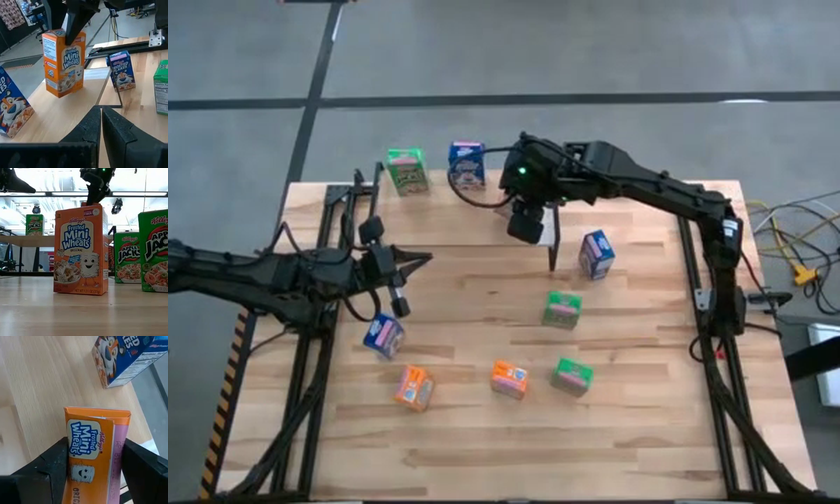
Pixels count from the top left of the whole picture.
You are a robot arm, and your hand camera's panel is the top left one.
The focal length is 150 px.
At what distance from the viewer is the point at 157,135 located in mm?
349

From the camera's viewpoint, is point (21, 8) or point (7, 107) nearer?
point (7, 107)

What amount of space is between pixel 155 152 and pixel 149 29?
333.5 centimetres

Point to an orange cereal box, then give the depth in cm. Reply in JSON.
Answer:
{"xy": [63, 63], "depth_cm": 28.0}

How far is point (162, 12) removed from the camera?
1.741ft

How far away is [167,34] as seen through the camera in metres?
0.602

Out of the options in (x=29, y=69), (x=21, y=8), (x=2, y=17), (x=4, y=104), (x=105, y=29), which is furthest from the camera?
(x=21, y=8)

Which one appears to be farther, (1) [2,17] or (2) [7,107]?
(1) [2,17]

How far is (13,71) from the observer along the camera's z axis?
3.415 meters

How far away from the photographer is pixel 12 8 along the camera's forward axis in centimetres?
488.6

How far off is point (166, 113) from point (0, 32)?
5.347 m

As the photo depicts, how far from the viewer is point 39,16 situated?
4.065 m

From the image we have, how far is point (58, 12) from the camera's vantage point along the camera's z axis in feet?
0.904

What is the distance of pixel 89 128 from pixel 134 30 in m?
3.425

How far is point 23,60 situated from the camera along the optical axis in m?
3.828

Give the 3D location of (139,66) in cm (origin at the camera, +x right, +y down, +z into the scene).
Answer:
(21.8, -6.9, 59.3)

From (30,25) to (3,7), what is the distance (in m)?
0.995

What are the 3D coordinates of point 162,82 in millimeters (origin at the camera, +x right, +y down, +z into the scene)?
(172, -4, 327)
